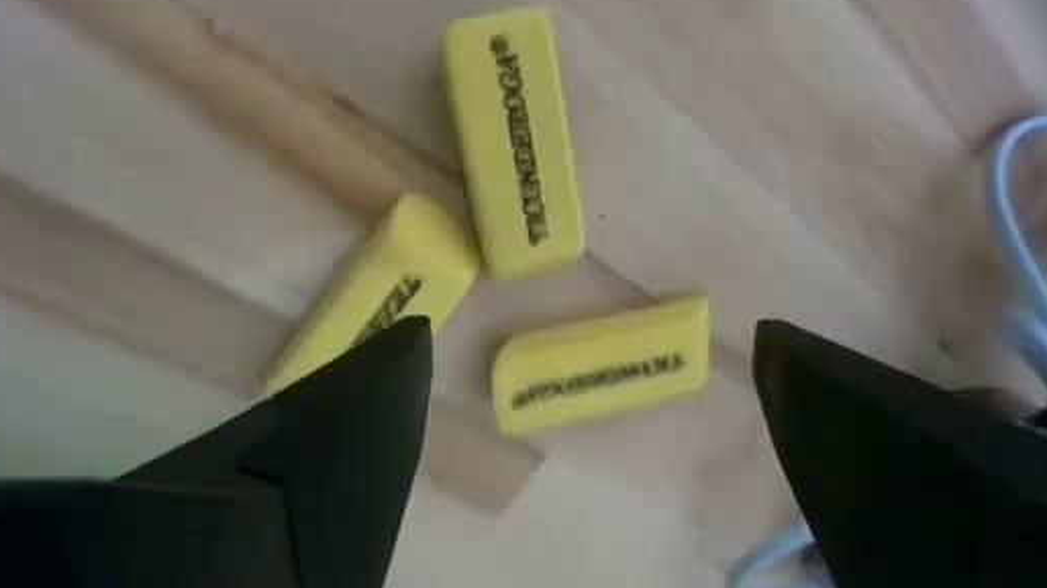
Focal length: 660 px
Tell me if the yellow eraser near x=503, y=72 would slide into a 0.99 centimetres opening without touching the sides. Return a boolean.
False
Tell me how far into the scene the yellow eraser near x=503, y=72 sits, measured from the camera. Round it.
Approximately 13 centimetres.
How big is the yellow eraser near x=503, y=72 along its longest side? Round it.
Approximately 5 centimetres.
